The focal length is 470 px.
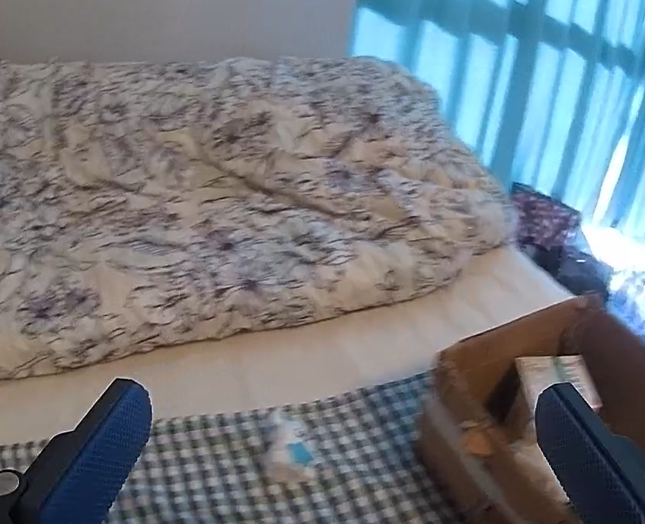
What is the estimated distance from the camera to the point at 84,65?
2.817ft

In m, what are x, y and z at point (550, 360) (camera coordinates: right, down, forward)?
(0.244, 0.108, 0.456)

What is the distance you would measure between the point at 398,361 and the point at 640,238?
2146mm

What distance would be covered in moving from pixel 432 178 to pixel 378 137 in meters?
0.123

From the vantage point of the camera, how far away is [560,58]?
65.44 inches

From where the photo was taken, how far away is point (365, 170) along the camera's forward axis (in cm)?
76.2

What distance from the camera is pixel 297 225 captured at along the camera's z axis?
67.3 cm

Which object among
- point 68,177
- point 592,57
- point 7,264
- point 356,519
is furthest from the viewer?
point 592,57

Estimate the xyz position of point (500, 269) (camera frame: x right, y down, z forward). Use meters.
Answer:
(0.308, 0.014, 0.774)

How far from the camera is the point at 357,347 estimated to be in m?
0.606

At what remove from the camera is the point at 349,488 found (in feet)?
1.389

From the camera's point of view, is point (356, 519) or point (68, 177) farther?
point (68, 177)

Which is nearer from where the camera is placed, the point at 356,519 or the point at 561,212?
the point at 356,519

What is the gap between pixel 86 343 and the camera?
0.508 metres

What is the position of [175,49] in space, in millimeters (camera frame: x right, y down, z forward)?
(-389, -553, 1097)

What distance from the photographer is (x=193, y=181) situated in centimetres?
77.1

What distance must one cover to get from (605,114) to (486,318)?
5.964 ft

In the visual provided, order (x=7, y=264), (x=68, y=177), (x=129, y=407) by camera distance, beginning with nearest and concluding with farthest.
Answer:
(x=129, y=407) < (x=7, y=264) < (x=68, y=177)

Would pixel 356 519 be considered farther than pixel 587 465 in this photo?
Yes

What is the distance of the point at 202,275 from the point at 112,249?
0.143 metres

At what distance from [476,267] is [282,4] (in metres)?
0.879

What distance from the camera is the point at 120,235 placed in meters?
0.631

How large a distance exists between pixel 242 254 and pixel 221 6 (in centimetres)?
81.5
